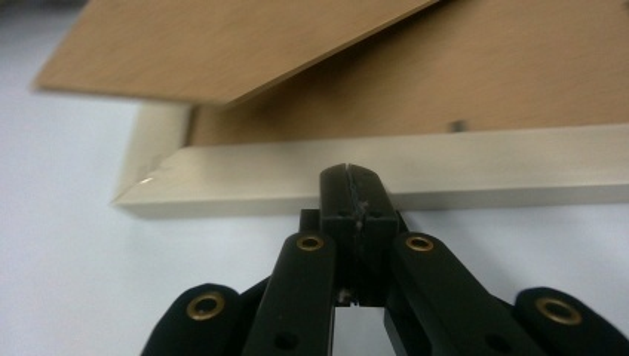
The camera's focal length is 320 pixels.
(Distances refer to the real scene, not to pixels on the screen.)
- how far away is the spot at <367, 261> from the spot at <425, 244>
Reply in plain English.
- They're about 1.4 cm apart.
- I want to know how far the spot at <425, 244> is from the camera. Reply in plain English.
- About 7.2 cm from the camera.
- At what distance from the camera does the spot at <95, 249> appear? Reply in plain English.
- About 16.3 cm.
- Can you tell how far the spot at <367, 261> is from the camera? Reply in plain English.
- About 7.8 cm.
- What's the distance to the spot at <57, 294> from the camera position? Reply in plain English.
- The spot at <57, 294> sits about 15.5 cm away.
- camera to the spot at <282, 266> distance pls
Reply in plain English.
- About 6.3 cm.
